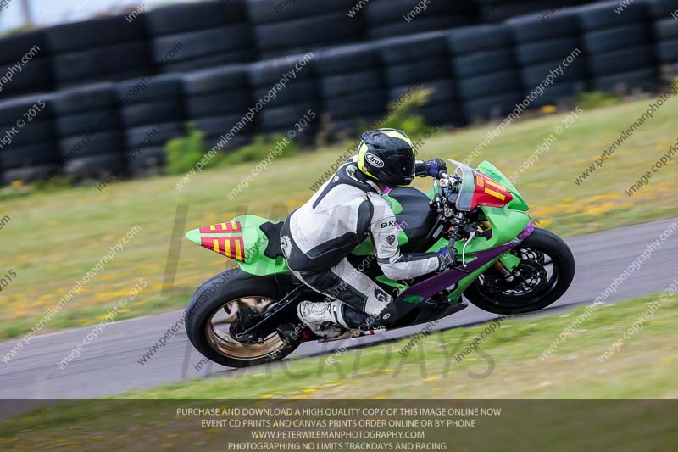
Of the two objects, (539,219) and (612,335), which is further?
(539,219)

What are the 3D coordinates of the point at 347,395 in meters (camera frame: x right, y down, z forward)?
(0.05, 1.12, 5.47)

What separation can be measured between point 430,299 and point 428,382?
93 cm

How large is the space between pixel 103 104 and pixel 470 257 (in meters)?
9.94

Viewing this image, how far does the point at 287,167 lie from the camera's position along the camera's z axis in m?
14.3

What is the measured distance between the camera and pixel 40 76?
1469 centimetres

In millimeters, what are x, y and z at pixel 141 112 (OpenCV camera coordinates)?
(-3452, -1981, 14375)

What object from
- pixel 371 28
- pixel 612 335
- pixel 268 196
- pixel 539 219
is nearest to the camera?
pixel 612 335

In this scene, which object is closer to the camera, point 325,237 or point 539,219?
point 325,237

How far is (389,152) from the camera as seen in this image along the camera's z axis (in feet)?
19.1

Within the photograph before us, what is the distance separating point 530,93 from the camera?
14500 mm

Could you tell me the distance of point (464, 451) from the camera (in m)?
4.32

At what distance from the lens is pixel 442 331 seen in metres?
6.60

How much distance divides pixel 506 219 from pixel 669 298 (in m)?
1.44

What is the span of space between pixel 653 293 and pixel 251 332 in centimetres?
320

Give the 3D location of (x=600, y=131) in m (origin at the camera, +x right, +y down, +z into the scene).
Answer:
(4.16, -1.50, 13.10)

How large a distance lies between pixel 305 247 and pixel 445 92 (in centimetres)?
917

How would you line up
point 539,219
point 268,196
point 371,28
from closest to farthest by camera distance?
point 539,219 < point 268,196 < point 371,28

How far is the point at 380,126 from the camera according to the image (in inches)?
567

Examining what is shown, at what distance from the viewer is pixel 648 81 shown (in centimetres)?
1449

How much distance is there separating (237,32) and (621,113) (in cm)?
683

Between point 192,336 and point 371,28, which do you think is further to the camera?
point 371,28

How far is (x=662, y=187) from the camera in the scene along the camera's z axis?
993 centimetres
